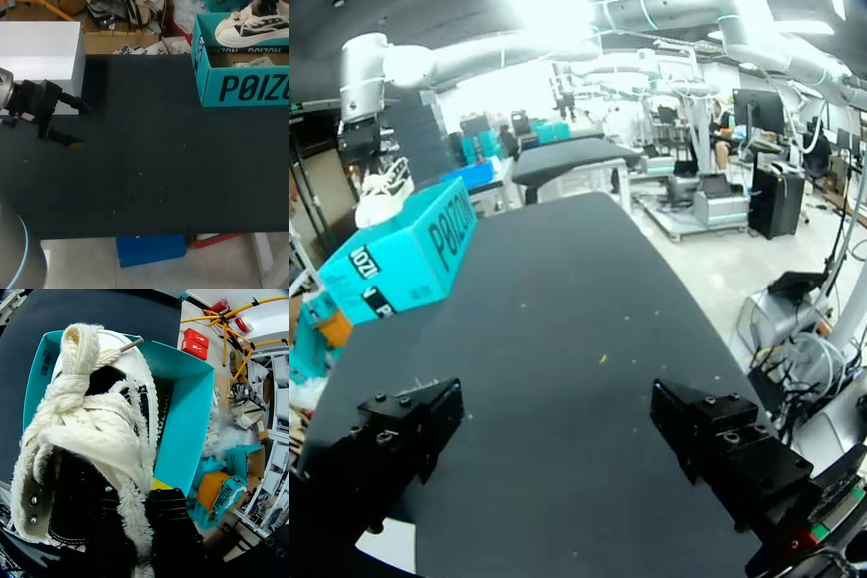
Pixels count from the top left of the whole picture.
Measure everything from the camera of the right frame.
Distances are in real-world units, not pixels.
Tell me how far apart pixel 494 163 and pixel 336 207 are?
2228 millimetres

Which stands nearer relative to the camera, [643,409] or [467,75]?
[643,409]

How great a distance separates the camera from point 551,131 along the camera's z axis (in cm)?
261.2

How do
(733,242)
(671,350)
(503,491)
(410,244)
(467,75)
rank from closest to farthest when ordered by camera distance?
(503,491), (671,350), (410,244), (733,242), (467,75)

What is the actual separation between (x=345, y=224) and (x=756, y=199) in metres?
4.117

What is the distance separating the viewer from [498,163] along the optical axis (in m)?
1.573

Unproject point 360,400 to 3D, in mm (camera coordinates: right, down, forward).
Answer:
(-340, 179, 283)

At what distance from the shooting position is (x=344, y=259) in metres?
0.351

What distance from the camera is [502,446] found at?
23.3cm

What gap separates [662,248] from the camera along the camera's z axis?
181.7 centimetres

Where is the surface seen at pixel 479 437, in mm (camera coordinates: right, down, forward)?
(-104, 164, 241)

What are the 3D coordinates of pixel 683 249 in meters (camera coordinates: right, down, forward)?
(0.753, -0.278, 1.766)

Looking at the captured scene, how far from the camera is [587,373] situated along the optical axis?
29.6 centimetres

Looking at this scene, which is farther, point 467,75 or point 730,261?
point 467,75

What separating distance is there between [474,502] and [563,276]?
0.369 meters

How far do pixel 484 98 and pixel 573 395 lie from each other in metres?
4.996

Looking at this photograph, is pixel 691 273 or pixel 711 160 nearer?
pixel 691 273

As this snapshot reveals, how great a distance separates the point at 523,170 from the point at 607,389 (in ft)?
4.668

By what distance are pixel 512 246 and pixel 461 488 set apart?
0.494 meters

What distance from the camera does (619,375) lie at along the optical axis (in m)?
0.286

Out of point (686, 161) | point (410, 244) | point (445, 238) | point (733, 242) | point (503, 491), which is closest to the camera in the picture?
point (503, 491)

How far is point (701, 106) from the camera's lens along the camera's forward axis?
1502 mm

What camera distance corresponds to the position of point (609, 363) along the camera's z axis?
302 mm
